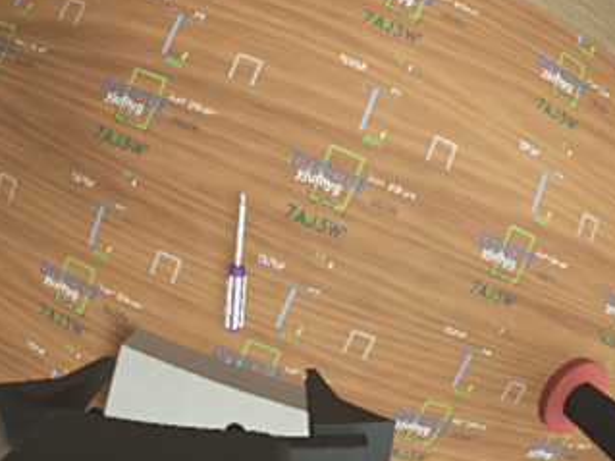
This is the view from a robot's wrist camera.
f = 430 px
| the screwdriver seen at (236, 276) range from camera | 0.349 m |
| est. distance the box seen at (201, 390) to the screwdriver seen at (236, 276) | 0.101 m |
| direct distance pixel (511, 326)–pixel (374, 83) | 0.268 m |
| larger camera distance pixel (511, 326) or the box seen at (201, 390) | pixel (511, 326) |
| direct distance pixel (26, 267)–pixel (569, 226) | 0.543 m |
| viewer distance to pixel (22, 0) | 0.318 m |
